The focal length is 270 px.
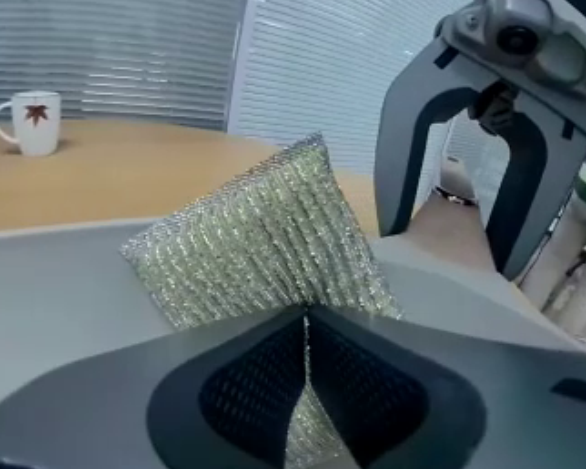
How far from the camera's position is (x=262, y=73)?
28.53 inches

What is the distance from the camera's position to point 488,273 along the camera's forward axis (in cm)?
11.4

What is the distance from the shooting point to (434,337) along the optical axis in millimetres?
80

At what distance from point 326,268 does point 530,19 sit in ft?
0.453

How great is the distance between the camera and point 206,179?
0.388 m

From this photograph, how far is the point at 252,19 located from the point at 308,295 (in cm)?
80.7

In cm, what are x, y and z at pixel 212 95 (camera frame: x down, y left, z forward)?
(-39.4, 23.9, 70.5)

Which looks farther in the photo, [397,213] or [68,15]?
[68,15]

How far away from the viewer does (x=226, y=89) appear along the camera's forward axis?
0.715m

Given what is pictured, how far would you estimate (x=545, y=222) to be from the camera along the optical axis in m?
0.105

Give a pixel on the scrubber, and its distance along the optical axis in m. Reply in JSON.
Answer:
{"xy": [255, 235], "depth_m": 0.113}

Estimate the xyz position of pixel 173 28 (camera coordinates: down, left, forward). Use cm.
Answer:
(-52.7, 32.3, 55.6)

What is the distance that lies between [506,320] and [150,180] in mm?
390

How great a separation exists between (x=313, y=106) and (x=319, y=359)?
901 mm

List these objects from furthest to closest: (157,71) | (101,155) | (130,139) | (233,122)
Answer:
(233,122) > (157,71) > (130,139) > (101,155)

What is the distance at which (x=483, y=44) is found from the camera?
0.088m

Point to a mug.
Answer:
(30, 122)

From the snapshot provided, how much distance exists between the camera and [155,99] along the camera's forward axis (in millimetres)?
643
